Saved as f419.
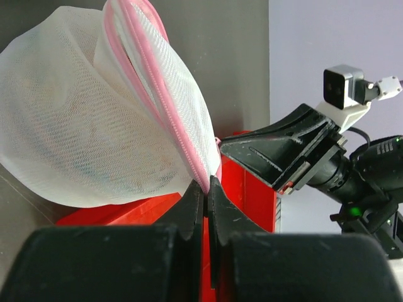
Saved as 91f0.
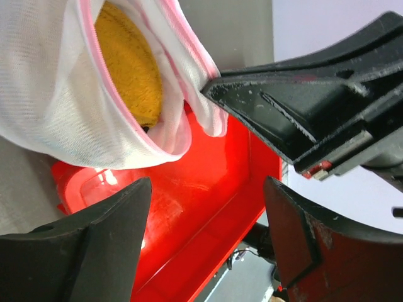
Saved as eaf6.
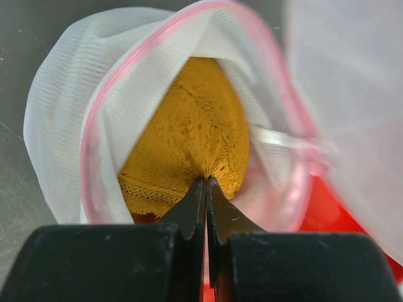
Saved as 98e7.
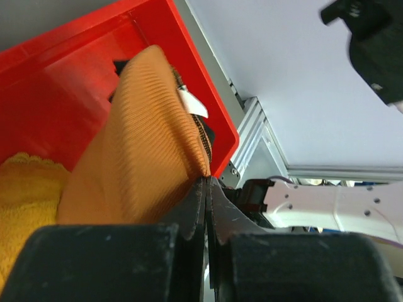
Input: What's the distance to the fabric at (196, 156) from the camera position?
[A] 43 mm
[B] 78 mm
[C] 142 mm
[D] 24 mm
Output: C
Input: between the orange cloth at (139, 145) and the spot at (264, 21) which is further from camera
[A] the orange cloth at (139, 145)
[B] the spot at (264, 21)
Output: B
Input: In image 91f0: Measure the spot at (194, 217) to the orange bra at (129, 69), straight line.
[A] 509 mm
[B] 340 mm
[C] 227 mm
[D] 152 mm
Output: B
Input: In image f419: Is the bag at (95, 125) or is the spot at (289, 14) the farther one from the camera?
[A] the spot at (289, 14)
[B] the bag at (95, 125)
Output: A
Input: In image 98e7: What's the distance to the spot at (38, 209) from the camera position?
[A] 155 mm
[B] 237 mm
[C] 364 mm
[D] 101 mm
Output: B
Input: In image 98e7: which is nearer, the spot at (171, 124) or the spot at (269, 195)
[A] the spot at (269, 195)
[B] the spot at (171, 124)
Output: B
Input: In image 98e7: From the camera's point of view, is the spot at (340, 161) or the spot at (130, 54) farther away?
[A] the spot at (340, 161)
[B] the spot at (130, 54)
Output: A
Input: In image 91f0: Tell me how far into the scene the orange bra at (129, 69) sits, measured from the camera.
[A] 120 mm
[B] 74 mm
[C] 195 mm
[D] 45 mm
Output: C
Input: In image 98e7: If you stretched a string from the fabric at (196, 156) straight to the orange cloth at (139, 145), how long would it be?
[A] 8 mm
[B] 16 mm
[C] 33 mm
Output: C
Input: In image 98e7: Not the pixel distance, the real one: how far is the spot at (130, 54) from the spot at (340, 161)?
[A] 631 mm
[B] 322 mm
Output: A
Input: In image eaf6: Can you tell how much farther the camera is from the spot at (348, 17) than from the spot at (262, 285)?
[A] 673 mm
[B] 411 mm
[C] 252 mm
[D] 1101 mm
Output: C
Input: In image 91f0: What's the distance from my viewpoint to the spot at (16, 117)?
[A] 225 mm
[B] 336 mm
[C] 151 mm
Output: C
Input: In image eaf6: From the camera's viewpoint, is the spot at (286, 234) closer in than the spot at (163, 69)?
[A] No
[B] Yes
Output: B
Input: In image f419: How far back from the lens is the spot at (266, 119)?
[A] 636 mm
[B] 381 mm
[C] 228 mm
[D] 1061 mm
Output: A
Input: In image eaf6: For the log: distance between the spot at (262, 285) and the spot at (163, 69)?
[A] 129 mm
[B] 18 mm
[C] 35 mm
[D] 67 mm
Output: A
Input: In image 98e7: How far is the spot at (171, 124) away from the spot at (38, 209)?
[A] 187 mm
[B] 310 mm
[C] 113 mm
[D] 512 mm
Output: A
